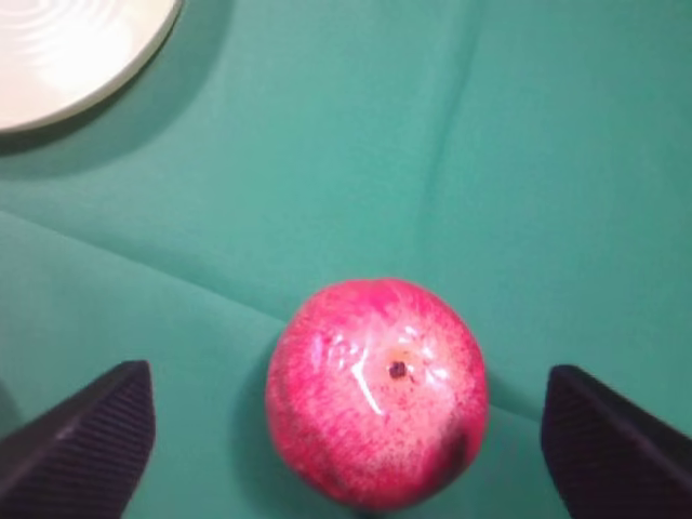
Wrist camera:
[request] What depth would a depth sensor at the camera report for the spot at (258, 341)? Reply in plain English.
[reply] The z-distance from the camera to the spot at (258, 341) is 0.23 m.
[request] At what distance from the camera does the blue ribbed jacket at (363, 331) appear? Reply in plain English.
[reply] The camera can't see the blue ribbed jacket from here.
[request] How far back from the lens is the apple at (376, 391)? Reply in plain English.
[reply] Measured from the camera, the apple at (376, 391) is 0.14 m away.
